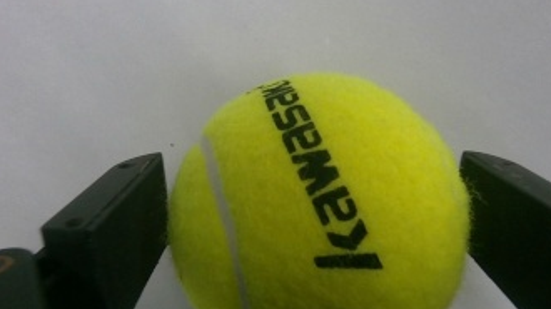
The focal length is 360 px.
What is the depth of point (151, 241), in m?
0.085
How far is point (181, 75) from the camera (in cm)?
11.7
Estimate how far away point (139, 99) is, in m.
0.117
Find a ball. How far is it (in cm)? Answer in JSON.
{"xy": [316, 222], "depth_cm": 6.5}
